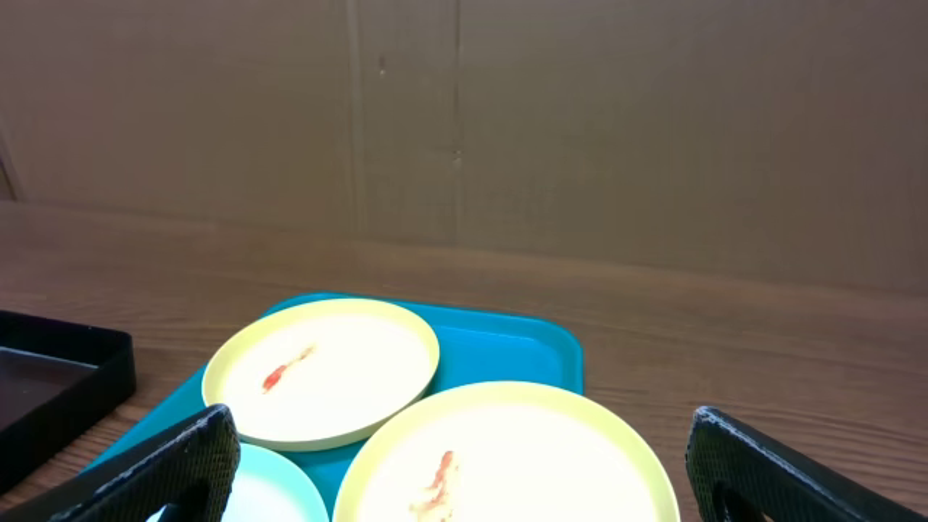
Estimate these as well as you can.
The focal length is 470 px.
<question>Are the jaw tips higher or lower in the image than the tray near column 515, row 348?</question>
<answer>lower</answer>
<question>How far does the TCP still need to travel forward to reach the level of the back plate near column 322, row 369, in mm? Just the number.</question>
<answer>253</answer>
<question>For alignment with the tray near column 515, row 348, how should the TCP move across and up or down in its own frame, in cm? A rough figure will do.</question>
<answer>right by 5, then down by 18</answer>
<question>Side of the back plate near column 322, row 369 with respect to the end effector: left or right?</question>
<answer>left</answer>
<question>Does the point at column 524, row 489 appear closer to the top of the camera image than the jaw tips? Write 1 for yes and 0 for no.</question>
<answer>0</answer>
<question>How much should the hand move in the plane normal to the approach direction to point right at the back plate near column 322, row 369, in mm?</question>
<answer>left by 119, then down by 180</answer>
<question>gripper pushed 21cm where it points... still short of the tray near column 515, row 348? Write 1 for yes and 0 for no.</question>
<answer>1</answer>
